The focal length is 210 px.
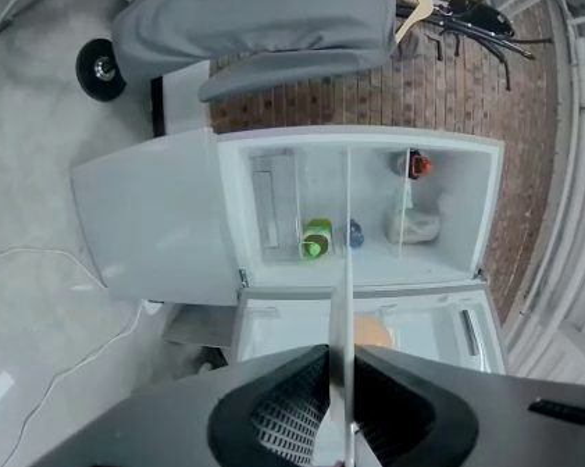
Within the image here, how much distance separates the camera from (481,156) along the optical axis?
0.455 metres

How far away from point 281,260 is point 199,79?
3.324 ft

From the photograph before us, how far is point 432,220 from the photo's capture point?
727mm

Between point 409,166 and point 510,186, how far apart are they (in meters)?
0.924

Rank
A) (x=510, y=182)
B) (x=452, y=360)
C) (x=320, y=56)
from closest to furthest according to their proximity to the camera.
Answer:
(x=452, y=360) → (x=320, y=56) → (x=510, y=182)

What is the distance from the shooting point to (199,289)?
0.647 metres

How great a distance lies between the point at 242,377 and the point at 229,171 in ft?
1.857

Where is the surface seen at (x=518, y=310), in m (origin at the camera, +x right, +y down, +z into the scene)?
(1.744, 0.609, 0.994)

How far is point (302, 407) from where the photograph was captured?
7.8 cm

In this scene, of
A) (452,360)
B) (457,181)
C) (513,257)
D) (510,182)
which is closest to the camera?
(452,360)

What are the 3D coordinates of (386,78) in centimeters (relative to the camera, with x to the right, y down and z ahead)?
(41.8, -76.1, 81.8)

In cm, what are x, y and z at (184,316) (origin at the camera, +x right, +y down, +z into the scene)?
(-67.3, 48.8, 120.3)

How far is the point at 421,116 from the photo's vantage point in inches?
33.22

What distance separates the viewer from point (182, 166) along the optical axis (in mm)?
507

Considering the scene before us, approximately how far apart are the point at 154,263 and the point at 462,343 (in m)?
0.921

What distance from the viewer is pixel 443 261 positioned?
640mm

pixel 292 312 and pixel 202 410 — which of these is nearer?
pixel 202 410

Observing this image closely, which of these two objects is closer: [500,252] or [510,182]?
[510,182]

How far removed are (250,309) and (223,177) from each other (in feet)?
1.218

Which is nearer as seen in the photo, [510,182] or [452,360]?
[452,360]

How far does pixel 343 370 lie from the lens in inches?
3.29

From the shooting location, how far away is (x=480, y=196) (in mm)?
482

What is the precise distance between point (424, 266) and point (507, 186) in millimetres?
920
